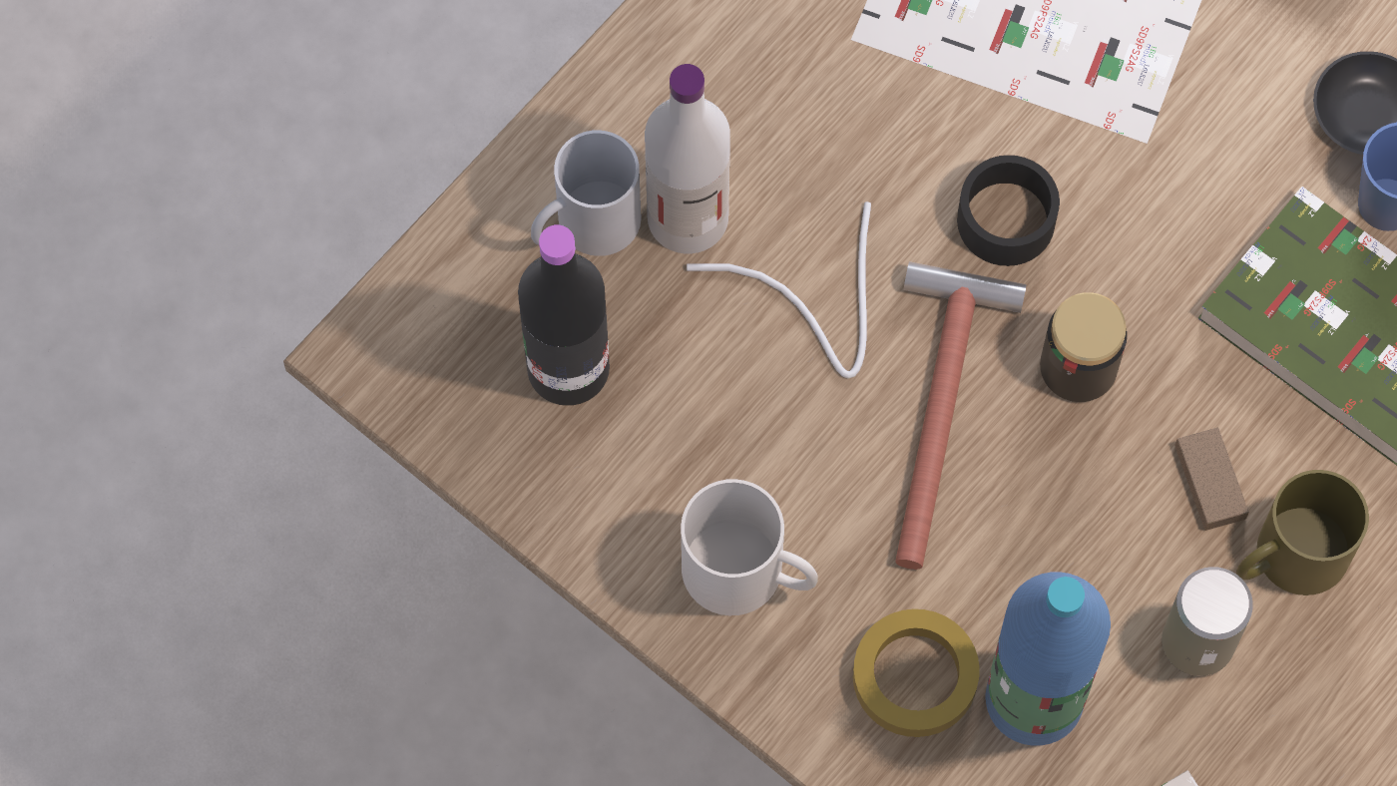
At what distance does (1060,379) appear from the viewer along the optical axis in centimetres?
345.4

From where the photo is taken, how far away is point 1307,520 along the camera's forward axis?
11.324 feet

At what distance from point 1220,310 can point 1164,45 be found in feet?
0.940

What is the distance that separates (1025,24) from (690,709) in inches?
40.79

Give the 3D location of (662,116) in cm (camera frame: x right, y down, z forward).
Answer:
(-3.2, -24.3, 335.1)

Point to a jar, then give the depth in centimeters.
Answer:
(1084, 347), 340.0 centimeters

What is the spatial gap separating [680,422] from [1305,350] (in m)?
0.574

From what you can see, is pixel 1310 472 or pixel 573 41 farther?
pixel 573 41

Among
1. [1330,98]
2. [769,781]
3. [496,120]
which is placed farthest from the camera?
[496,120]

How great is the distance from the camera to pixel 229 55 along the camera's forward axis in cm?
459.5

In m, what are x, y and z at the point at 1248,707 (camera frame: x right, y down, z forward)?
(0.490, 0.280, 3.395)

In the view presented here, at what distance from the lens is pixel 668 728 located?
4.305m

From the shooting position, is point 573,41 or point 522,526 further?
point 573,41

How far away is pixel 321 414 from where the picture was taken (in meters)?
4.436

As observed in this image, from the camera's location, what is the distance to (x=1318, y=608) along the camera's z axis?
3427 millimetres

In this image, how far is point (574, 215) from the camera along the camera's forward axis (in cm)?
347.1

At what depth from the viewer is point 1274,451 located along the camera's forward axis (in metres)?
3.479

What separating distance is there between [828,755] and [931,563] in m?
0.202
